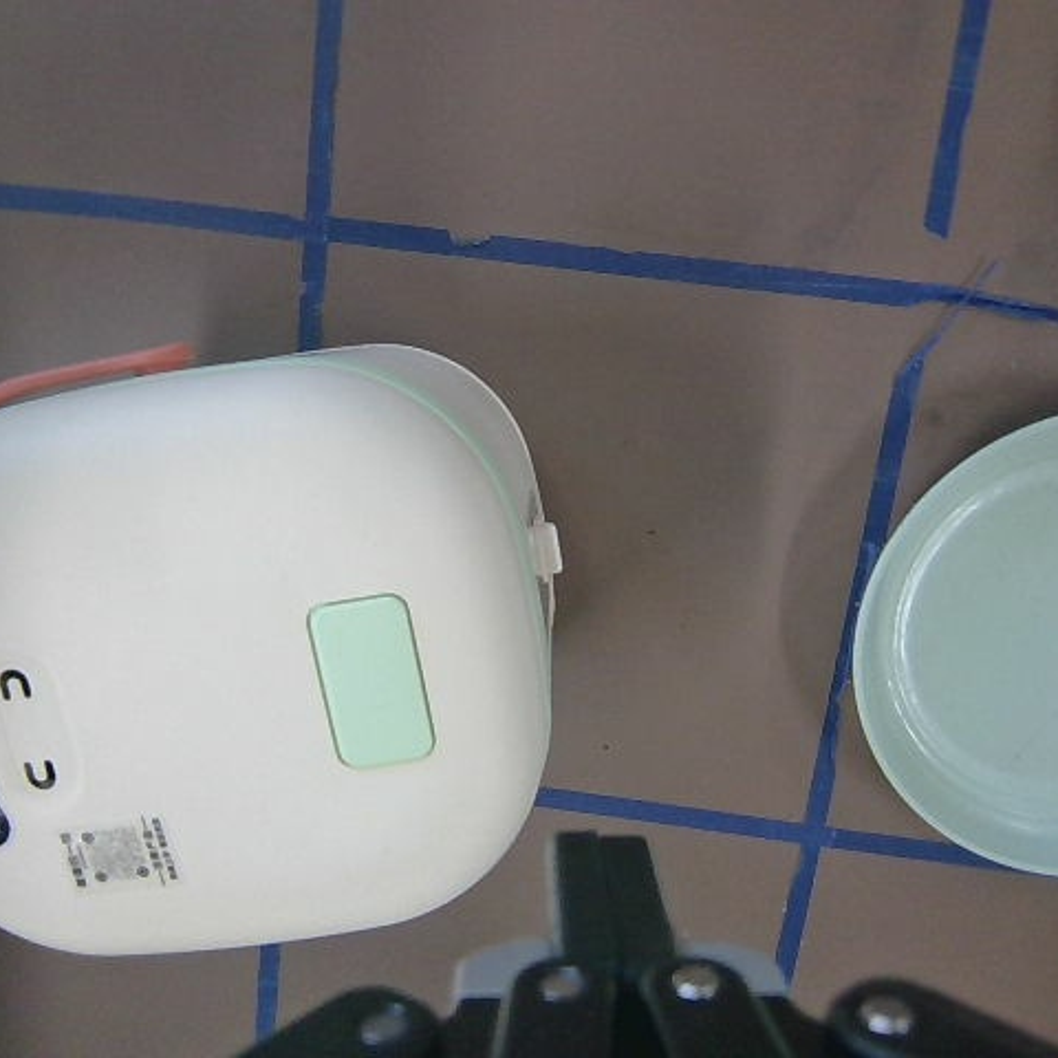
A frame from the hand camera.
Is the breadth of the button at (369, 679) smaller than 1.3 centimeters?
No.
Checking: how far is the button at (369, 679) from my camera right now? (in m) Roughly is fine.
0.26 meters.
